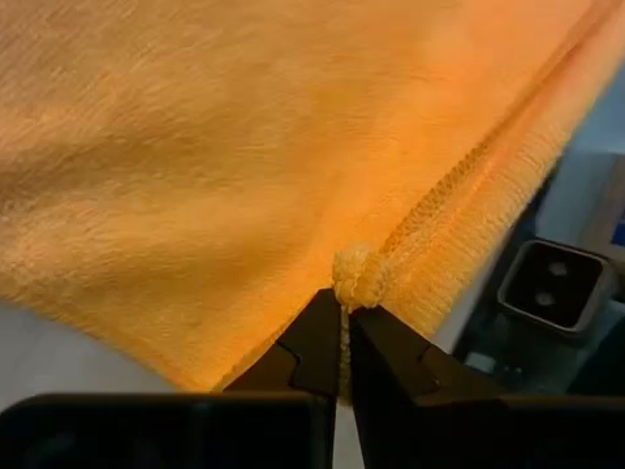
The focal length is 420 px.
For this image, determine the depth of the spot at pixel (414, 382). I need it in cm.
6.1 centimeters
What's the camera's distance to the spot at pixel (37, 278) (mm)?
104 millimeters
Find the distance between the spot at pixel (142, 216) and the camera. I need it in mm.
119 millimeters
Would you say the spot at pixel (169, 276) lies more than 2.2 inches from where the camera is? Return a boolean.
true
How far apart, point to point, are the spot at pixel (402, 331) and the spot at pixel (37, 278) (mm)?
90 millimeters
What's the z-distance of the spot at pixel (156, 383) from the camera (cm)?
13.4 centimeters
